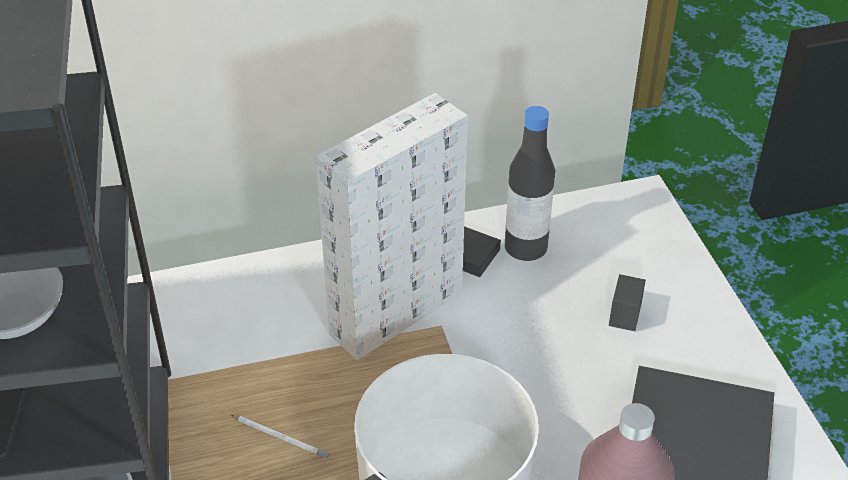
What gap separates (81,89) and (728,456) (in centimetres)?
80.8

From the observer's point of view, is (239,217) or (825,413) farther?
(825,413)

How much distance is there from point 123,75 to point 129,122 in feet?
0.25

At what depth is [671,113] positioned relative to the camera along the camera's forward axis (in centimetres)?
310.7

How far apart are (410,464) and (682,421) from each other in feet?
1.05

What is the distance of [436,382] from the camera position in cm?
144.5

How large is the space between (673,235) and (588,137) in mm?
263

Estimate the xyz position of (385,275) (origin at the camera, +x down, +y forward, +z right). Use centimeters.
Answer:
(4.3, 150.1, -4.7)

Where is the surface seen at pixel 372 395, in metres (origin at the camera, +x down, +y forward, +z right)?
(0.175, 1.391, -0.058)

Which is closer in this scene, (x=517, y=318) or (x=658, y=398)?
(x=658, y=398)

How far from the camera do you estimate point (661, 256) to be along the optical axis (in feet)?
5.57

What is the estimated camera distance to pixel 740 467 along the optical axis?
1.39 m

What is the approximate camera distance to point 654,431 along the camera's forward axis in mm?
1431

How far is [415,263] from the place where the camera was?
1.53 meters

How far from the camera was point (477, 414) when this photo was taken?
4.829 ft

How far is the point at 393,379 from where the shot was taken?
1.41 meters

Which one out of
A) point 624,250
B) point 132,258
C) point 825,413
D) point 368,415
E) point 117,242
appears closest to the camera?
point 117,242

